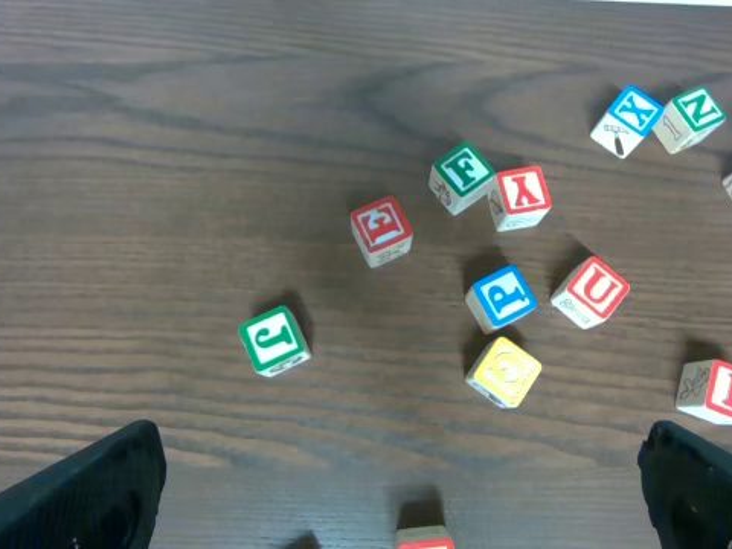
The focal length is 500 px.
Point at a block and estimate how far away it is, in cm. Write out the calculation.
Pixel: (719, 394)
Edges: (713, 421), (726, 363)
Apparent span = sqrt((726 - 713)**2 + (421 - 363)**2) = 59 px
Actual span ~ 3.5 cm
Depth = focal length * actual span / apparent span = 500 * 3.5 / 59 = 29.7 cm
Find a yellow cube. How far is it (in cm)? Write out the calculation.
Pixel: (502, 375)
Edges: (487, 397), (521, 349)
Apparent span = sqrt((521 - 487)**2 + (397 - 349)**2) = 59 px
Actual span ~ 3.4 cm
Depth = focal length * actual span / apparent span = 500 * 3.4 / 59 = 28.8 cm
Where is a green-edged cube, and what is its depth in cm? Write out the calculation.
Pixel: (461, 177)
Edges: (437, 196), (484, 160)
Apparent span = sqrt((484 - 437)**2 + (196 - 160)**2) = 59 px
Actual span ~ 3.9 cm
Depth = focal length * actual span / apparent span = 500 * 3.9 / 59 = 33.1 cm
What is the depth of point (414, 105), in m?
0.363
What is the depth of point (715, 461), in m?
0.074
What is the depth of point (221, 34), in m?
0.373
